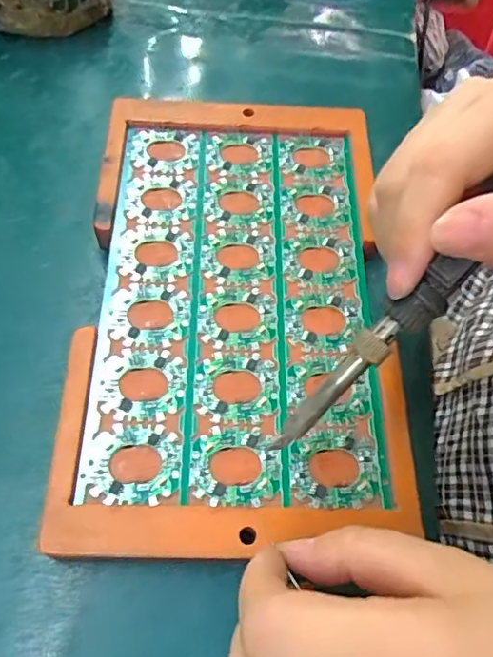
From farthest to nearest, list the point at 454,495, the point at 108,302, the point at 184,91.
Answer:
the point at 184,91
the point at 454,495
the point at 108,302

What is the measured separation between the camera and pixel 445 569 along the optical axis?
0.508ft

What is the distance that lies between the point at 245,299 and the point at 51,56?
21.0 centimetres

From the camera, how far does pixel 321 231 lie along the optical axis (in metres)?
0.278

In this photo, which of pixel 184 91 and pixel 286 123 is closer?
pixel 286 123

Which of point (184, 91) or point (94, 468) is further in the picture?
point (184, 91)

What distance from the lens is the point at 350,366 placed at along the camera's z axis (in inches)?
7.52

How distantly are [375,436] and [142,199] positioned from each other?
16.2cm

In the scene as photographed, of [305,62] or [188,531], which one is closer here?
[188,531]

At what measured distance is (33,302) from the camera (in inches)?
10.26

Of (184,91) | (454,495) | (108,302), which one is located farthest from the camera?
(184,91)

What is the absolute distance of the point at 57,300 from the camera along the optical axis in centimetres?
26.2

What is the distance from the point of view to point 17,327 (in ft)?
0.828

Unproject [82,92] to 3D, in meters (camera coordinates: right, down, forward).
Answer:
(-0.096, -0.138, 0.327)

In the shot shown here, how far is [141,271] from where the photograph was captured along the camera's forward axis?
0.848 ft

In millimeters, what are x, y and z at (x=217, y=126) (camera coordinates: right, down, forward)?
(-16, -110, 307)

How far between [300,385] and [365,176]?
0.430 feet

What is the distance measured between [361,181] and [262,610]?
0.744 ft

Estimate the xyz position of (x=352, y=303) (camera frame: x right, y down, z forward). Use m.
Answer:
(0.049, -0.011, 0.256)

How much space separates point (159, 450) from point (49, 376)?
0.065 meters

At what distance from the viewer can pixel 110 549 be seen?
194 millimetres

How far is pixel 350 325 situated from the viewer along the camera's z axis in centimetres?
25.1

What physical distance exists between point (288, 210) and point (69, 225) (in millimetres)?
112
